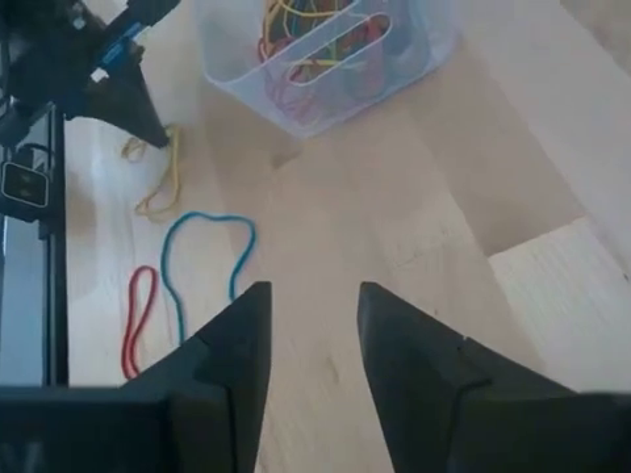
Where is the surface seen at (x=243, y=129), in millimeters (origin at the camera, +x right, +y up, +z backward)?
(-55, 82, -322)

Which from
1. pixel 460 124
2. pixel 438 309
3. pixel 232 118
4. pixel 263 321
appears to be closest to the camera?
pixel 263 321

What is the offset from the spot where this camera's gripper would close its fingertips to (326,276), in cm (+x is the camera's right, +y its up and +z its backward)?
(0.5, -0.5, -14.5)

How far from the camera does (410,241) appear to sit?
0.239 m

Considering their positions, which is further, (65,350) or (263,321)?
(65,350)

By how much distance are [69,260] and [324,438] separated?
0.964 ft

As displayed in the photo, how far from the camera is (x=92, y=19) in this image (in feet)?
0.936

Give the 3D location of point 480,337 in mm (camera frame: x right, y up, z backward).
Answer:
(78, -48, -210)

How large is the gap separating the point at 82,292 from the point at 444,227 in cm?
30.6

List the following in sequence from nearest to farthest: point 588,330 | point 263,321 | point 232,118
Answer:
1. point 263,321
2. point 588,330
3. point 232,118

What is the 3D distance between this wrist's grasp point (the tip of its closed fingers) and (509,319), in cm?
13.3

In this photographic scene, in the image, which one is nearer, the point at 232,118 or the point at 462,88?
the point at 462,88

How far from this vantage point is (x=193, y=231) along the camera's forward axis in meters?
0.316

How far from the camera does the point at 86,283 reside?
1.177 ft

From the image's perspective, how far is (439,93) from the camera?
257 mm

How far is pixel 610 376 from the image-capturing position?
0.185 meters

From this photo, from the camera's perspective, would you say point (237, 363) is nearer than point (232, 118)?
Yes

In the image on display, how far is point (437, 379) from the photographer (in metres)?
0.067

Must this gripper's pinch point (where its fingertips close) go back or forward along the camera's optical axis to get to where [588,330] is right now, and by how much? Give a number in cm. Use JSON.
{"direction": "forward", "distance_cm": 8.3}

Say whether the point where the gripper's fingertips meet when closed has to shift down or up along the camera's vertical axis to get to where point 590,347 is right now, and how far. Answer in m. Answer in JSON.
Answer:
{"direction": "down", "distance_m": 0.029}

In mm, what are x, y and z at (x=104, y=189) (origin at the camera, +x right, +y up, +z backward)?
(-200, 44, -385)

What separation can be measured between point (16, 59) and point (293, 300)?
0.230 meters

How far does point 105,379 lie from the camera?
12.36 inches

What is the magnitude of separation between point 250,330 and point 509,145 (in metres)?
0.201

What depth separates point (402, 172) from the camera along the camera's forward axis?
25.3cm

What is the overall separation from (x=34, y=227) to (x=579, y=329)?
466 mm

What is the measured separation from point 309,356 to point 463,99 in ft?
0.560
